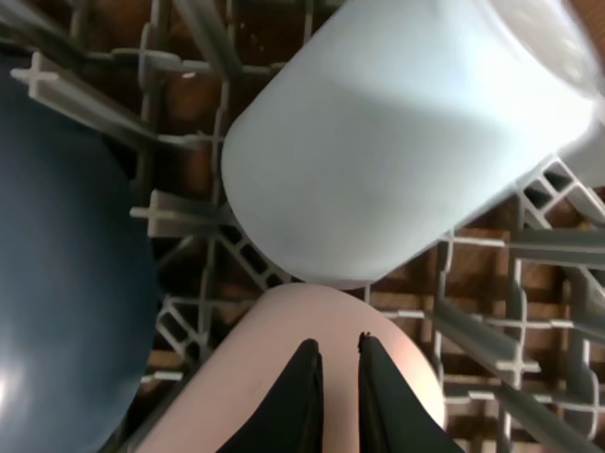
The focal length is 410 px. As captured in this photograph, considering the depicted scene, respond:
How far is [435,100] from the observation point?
0.093m

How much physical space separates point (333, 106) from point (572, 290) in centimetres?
18.1

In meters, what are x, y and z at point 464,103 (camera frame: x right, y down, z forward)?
(0.038, -0.028, 0.092)

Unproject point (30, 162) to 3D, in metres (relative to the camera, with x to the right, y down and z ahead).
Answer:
(-0.085, -0.020, 0.133)

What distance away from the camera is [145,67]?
0.198 metres

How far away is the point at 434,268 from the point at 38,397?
172 millimetres

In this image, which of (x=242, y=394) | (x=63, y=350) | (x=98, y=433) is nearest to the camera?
(x=242, y=394)

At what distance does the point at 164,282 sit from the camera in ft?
0.678

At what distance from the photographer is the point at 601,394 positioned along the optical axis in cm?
19.7

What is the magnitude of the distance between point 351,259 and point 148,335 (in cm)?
9.4

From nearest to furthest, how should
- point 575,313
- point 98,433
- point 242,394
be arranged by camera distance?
1. point 242,394
2. point 98,433
3. point 575,313

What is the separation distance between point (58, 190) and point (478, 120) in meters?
0.128

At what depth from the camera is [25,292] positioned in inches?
4.99

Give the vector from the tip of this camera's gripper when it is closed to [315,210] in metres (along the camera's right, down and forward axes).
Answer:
(-0.002, -0.039, 0.023)

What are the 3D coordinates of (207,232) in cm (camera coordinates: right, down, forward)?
(-4.2, 0.3, 18.7)

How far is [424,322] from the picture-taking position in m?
0.206

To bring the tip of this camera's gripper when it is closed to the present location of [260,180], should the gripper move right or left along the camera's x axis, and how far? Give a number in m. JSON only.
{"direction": "left", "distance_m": 0.019}

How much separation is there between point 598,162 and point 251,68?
6.66 inches

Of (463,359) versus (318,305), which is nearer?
(318,305)

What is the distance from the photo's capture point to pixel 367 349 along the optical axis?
0.273ft

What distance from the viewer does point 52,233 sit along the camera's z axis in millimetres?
133

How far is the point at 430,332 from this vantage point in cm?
20.6

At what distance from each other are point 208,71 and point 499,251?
17.7 centimetres

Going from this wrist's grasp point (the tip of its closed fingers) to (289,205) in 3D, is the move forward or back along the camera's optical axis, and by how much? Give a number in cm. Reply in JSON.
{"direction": "forward", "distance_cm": 2.6}

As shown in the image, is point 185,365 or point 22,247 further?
point 185,365

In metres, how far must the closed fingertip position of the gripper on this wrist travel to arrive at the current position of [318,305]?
0.026

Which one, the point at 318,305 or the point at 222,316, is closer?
the point at 318,305
